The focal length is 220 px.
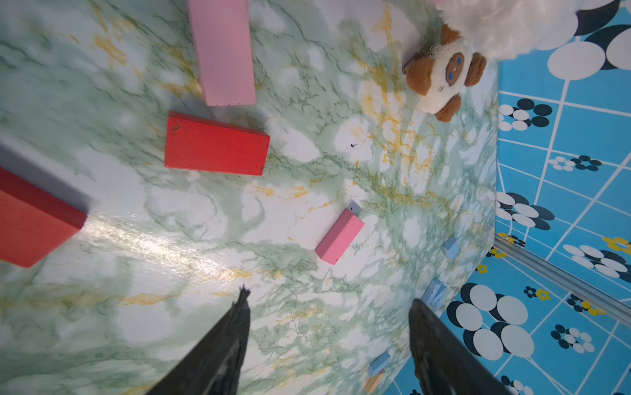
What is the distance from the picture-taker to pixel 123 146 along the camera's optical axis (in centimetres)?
12.9

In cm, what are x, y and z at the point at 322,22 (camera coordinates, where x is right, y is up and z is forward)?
(-0.3, 11.5, 16.6)

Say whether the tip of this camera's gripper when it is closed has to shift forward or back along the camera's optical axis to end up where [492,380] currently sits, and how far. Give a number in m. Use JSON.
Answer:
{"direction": "back", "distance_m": 0.036}

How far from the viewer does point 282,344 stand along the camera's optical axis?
0.30 metres

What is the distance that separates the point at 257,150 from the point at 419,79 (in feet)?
0.58

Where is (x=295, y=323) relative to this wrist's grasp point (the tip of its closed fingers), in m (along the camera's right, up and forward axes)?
(-0.042, -0.126, 0.207)

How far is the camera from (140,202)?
145 millimetres

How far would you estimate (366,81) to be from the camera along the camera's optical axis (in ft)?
0.69

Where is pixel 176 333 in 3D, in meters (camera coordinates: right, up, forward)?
(-0.137, -0.126, 0.200)

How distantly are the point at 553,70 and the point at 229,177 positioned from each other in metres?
0.47

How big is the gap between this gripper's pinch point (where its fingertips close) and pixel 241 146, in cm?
11.3

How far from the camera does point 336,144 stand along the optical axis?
0.717 feet

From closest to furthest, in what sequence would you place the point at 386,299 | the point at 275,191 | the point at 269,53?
the point at 269,53 < the point at 275,191 < the point at 386,299

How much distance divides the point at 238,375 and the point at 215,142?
11.8 cm

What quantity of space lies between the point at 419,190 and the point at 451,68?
176 mm

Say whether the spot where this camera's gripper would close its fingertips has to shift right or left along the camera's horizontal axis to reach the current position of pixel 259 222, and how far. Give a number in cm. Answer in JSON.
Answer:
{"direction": "left", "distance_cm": 6.1}

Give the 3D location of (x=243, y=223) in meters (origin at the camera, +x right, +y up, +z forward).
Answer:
(-0.073, -0.031, 0.195)

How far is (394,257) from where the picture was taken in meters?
0.39

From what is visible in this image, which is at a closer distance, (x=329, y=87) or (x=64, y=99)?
(x=64, y=99)

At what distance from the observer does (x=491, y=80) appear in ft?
1.13

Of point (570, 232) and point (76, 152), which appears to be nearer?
point (76, 152)

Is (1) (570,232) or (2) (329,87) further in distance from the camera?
(1) (570,232)

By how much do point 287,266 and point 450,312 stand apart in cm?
84.1

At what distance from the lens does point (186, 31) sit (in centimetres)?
12.5

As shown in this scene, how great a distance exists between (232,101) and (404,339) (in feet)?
2.36

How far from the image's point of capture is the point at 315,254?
26.7cm

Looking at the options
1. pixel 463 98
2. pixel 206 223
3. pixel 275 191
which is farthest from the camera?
pixel 463 98
